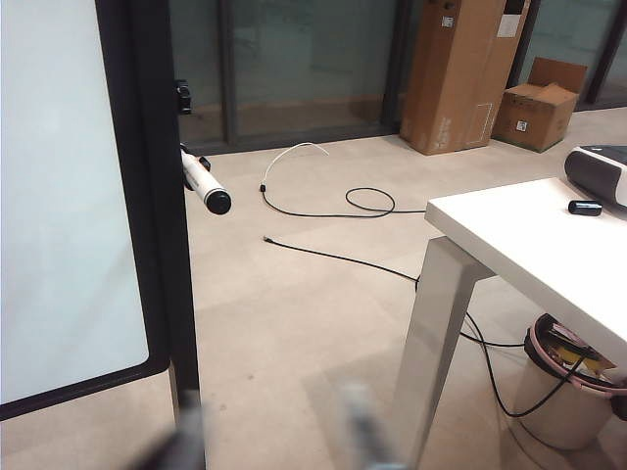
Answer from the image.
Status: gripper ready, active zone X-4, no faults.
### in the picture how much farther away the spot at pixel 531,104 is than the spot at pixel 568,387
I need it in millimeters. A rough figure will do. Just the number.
1901

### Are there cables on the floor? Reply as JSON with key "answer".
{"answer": "yes"}

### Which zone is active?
The active zone is X-4.

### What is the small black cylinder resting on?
The white table

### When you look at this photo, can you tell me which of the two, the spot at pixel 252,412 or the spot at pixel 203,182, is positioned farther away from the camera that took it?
spot at pixel 252,412

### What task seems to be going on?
Unclear, perhaps moving around an office

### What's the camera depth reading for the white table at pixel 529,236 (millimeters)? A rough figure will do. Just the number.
450

